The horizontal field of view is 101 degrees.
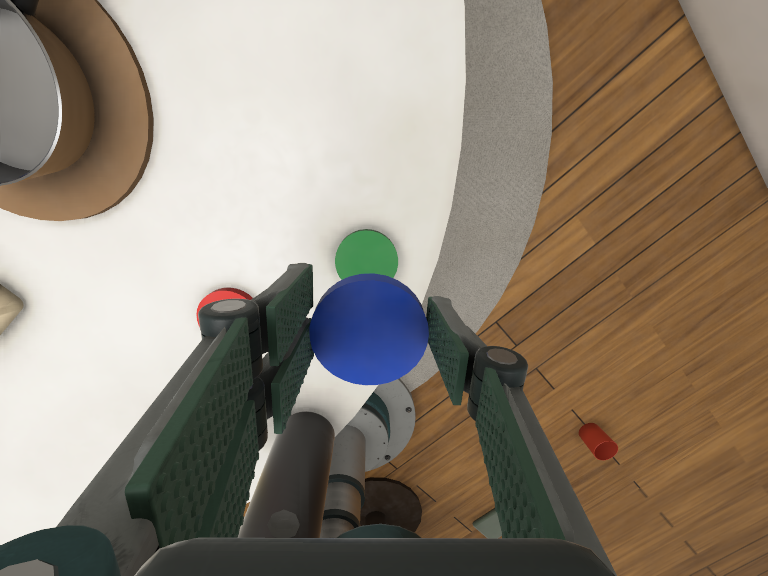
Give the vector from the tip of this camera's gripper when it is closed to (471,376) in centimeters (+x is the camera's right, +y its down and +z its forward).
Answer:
(4.6, 1.6, -3.3)

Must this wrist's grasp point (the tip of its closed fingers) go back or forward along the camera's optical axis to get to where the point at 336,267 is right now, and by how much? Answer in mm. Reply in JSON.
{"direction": "forward", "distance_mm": 179}

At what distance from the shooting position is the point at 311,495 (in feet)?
1.046

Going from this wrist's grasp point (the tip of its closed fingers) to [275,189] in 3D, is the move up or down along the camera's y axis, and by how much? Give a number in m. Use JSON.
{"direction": "up", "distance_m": 0.127}

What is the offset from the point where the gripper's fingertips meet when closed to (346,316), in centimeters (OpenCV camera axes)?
(-1.4, -0.7, 0.8)

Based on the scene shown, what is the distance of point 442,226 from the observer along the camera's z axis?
0.358 m

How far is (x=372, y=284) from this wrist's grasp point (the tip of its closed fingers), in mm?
25

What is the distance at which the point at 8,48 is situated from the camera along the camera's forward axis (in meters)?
0.281

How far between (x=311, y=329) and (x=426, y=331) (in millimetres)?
67

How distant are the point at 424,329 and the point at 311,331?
66 millimetres

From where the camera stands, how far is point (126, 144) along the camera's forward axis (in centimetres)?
31.2

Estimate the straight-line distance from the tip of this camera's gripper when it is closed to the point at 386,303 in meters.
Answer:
0.018

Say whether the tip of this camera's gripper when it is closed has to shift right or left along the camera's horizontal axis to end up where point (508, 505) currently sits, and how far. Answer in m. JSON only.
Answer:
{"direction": "right", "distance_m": 0.040}

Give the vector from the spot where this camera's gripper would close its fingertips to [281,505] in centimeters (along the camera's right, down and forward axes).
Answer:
(-8.8, 17.9, 12.2)

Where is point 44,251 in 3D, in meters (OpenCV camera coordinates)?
(-0.372, -0.040, 0.349)

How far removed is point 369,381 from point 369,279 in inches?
2.63

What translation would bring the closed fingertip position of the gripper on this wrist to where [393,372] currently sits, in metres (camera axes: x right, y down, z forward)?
(0.014, 0.029, 0.022)

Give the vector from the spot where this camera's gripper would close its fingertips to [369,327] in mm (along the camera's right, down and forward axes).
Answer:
(-1, 0, 11)

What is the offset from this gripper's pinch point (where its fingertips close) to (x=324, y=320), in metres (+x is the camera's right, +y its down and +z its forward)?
(-0.026, -0.004, 0.009)

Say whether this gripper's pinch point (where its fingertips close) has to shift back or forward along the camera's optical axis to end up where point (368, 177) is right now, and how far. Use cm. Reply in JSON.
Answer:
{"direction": "forward", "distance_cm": 16.2}
